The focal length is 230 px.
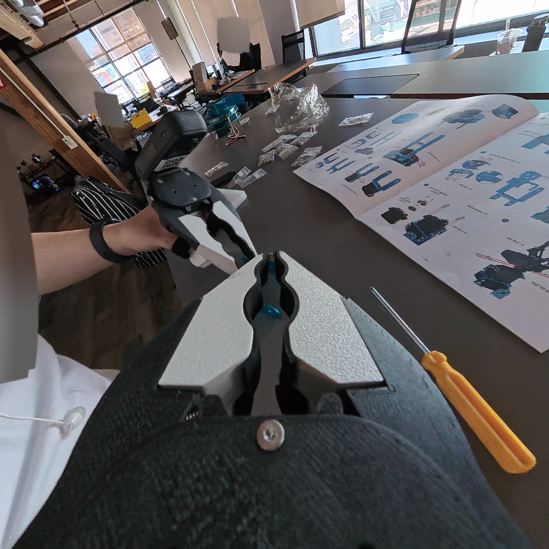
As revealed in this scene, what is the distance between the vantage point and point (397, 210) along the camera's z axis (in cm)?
28.6

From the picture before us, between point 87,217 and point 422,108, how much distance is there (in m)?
1.76

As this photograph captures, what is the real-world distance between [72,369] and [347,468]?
0.32m

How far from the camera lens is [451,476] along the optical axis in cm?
4.7

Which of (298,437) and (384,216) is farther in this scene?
(384,216)

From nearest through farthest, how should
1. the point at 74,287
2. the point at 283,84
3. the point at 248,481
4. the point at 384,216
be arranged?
the point at 248,481 < the point at 384,216 < the point at 283,84 < the point at 74,287

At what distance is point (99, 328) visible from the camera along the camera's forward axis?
83.81 inches

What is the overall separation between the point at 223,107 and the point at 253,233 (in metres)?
0.47

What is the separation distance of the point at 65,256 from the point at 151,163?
0.20 meters

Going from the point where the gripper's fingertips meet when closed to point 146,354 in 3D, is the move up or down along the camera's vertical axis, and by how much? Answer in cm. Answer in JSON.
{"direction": "down", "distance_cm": 3.9}

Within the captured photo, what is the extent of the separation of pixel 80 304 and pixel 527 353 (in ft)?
10.78

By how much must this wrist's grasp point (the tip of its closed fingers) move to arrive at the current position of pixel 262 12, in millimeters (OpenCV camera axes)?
(-224, -4964, 4226)

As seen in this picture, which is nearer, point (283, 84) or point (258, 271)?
point (258, 271)

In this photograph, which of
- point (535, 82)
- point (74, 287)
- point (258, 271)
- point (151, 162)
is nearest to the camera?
point (258, 271)

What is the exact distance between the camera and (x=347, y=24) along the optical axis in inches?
142.43

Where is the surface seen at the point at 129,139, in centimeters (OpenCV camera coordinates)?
(-243.1, -225.4, 385.2)

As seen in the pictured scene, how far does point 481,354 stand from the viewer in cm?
17.0

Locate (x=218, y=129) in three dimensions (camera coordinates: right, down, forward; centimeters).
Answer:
(-16.2, -42.1, 67.2)

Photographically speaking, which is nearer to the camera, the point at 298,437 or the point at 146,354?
the point at 298,437

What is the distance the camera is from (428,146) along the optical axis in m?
0.33

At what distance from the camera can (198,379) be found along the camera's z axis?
2.58 inches

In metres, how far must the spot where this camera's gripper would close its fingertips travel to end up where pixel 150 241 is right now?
0.24

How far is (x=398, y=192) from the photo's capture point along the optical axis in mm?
306

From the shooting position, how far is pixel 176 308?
191.0cm

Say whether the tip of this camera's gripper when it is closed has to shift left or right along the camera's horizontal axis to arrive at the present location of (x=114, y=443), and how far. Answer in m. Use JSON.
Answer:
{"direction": "left", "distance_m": 0.035}

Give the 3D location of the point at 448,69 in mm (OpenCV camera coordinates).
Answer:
(375, -443, 498)
